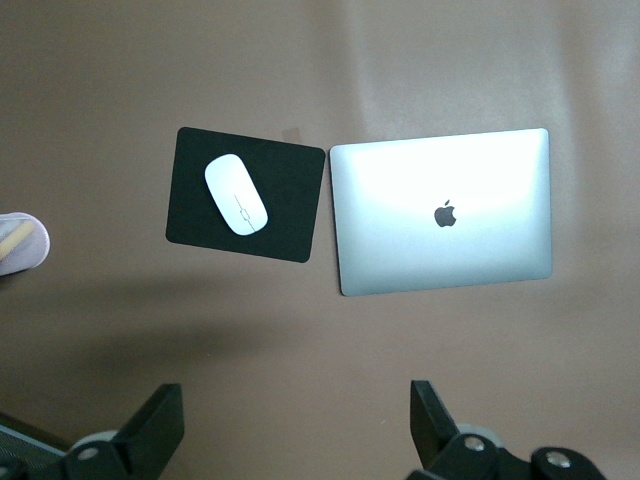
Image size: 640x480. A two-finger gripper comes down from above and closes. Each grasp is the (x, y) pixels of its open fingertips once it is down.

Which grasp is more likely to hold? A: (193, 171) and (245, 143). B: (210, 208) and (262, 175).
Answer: B

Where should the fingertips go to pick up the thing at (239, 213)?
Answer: [[213, 207], [262, 183]]

